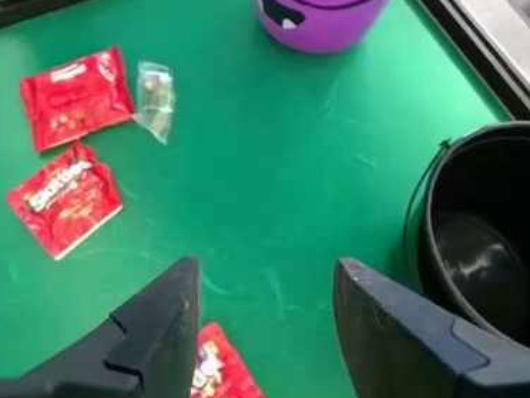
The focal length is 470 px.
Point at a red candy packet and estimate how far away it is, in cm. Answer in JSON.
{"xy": [67, 200], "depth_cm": 37.5}
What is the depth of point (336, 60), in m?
0.445
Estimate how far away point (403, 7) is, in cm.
47.2
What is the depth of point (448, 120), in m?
0.424
